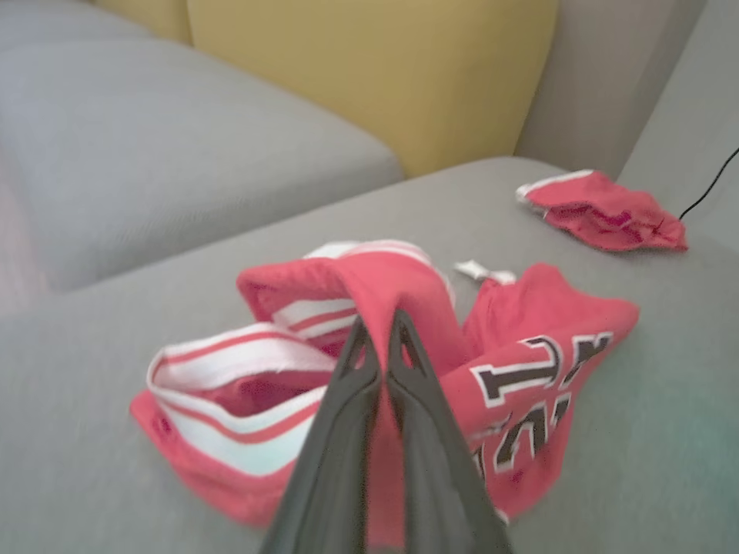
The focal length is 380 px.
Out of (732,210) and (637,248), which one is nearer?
(637,248)

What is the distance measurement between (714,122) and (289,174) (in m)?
0.93

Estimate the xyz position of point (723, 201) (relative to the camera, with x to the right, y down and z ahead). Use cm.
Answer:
(81.8, -17.7, 81.7)

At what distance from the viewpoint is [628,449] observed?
0.779 feet

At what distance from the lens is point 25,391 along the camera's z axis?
0.23 metres

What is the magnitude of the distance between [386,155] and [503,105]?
0.27m

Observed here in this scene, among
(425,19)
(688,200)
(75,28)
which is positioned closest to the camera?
(425,19)

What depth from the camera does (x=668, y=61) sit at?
2.428ft

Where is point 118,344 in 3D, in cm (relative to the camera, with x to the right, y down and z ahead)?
(-17.8, 4.8, 26.6)

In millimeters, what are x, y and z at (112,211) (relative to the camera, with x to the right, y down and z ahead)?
(-309, -79, 458)

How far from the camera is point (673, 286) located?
38.5cm

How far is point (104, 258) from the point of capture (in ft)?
1.44

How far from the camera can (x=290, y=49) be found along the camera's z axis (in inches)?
35.65

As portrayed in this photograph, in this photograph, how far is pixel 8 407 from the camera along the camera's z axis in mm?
223

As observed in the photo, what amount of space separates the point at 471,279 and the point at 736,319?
0.29 m

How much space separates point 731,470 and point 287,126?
715 millimetres

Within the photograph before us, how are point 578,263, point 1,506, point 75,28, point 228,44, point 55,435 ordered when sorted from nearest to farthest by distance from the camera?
point 1,506
point 55,435
point 578,263
point 228,44
point 75,28

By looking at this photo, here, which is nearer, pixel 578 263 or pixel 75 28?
pixel 578 263

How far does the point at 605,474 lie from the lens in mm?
222

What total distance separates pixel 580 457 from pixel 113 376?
30.6 centimetres

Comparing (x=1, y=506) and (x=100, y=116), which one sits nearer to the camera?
(x=1, y=506)

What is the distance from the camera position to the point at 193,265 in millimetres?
348

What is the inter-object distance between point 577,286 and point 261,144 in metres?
0.50
